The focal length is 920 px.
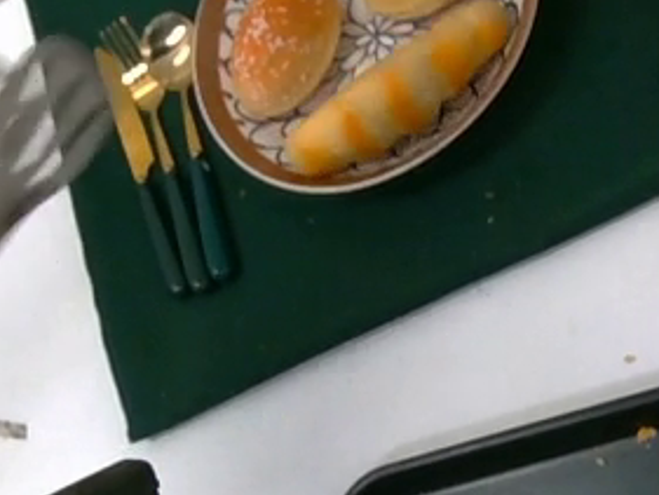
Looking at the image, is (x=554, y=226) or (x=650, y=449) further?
(x=554, y=226)

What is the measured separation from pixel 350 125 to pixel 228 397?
16.6cm

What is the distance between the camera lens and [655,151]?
0.444 m

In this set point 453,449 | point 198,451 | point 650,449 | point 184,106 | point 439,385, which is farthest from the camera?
point 184,106

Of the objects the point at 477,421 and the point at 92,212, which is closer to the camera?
the point at 477,421

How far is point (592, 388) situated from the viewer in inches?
17.03

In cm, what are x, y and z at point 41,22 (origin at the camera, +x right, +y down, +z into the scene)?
(-19.3, -15.0, 67.7)

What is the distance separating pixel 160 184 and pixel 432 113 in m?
0.189

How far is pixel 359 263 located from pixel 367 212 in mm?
29

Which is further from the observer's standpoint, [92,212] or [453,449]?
[92,212]

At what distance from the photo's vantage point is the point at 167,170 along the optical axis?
23.08 inches

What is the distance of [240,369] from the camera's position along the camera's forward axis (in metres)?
0.522

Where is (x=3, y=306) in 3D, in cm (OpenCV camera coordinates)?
(-21.2, 4.1, 63.6)

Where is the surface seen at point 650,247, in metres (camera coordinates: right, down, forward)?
(0.157, -0.001, 0.440)

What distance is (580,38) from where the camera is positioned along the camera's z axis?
0.482 metres

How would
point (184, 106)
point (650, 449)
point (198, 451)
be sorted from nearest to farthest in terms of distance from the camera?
point (650, 449) → point (198, 451) → point (184, 106)

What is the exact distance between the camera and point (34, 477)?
580 mm

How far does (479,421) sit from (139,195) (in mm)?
260

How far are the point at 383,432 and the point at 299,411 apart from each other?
0.053 metres

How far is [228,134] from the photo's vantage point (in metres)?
0.535

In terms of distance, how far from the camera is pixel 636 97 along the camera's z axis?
457 mm

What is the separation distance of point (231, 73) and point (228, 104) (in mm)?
19

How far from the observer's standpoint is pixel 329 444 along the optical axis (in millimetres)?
491
